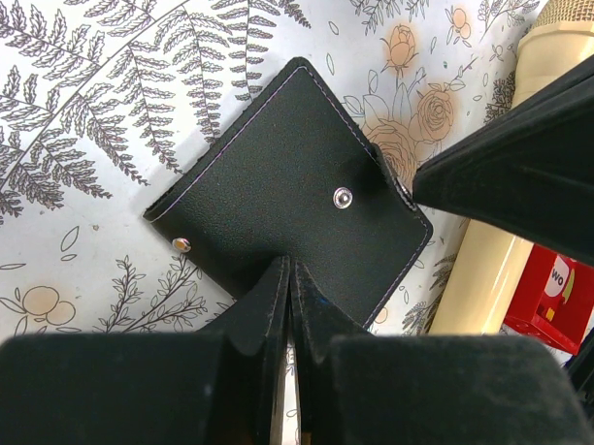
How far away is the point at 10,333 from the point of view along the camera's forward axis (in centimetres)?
12.0

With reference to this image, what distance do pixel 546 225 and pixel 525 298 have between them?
4.15 inches

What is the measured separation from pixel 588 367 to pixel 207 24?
1.286 ft

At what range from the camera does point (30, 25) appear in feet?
0.37

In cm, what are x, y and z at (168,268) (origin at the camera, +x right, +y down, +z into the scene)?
(-4.8, 1.7, 14.2)

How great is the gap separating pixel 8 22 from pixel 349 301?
15.4 cm

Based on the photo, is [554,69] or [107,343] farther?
[554,69]

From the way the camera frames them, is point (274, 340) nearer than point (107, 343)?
No

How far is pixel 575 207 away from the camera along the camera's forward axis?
0.378ft

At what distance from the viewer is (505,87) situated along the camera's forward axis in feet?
0.73

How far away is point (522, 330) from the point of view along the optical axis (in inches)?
9.44

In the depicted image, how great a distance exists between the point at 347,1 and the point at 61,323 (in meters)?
0.17

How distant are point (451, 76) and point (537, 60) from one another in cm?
4.5

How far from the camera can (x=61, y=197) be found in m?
0.12

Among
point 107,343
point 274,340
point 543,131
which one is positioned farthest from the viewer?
point 543,131

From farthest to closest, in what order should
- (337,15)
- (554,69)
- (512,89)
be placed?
1. (512,89)
2. (554,69)
3. (337,15)

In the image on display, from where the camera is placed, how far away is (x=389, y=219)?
0.552 ft

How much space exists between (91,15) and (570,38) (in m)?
0.21

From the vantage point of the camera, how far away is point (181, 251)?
0.442ft

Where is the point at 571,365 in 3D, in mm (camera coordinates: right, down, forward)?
(230, 120, 316)

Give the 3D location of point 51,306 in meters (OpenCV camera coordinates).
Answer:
(-0.082, 0.028, 0.125)

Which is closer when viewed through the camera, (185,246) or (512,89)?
(185,246)

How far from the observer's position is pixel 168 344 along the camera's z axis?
0.110ft
